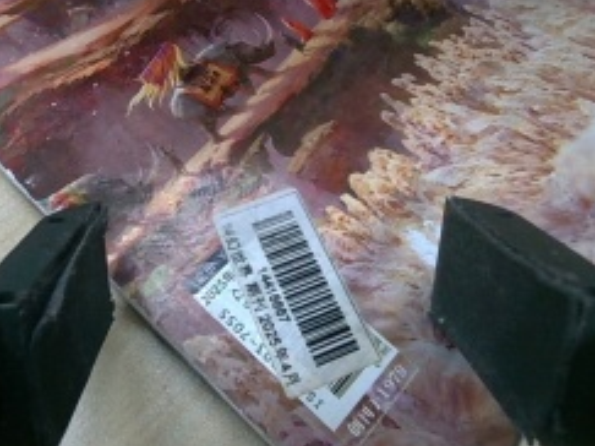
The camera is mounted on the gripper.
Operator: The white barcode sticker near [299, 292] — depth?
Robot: The camera is 109 millimetres from the white barcode sticker near [299, 292].
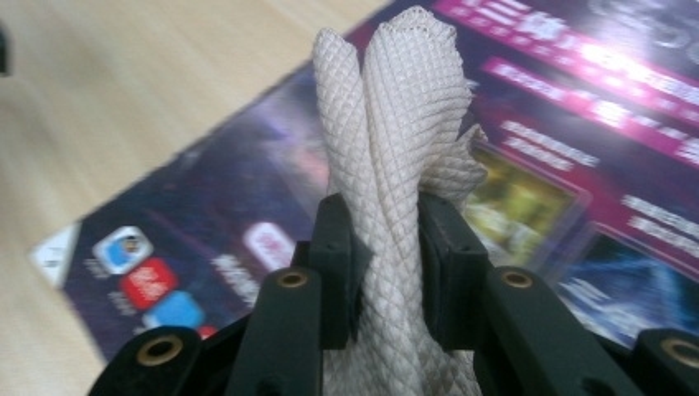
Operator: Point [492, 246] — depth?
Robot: The camera is 111 millimetres from point [492, 246].
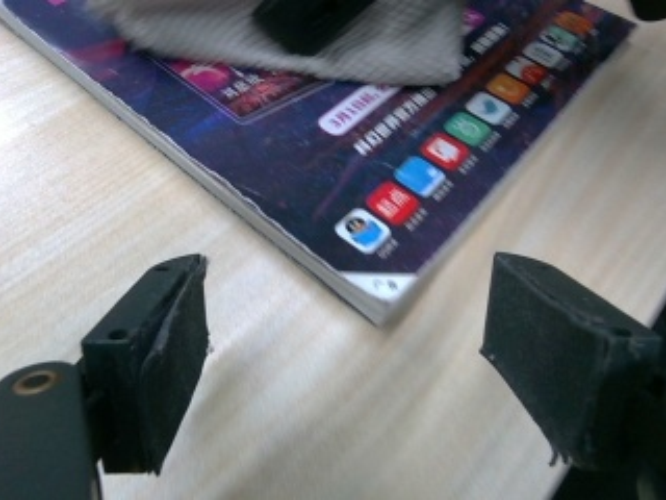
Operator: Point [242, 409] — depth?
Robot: The camera is 112 millimetres from point [242, 409].
